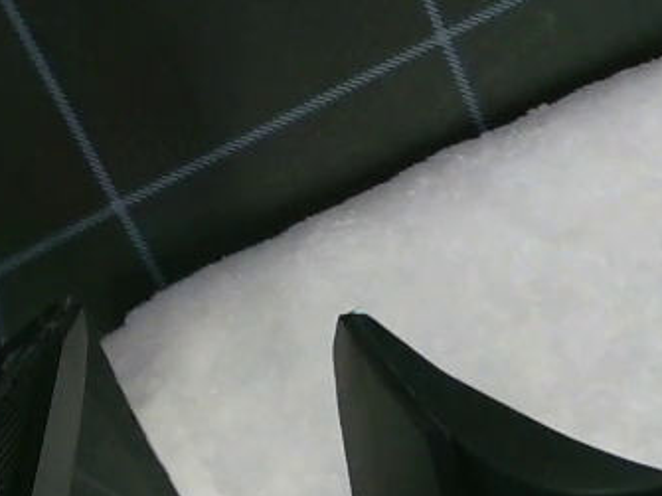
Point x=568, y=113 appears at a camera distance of 0.228 metres.
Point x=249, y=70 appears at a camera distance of 0.215 metres.
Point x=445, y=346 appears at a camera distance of 0.236 metres.
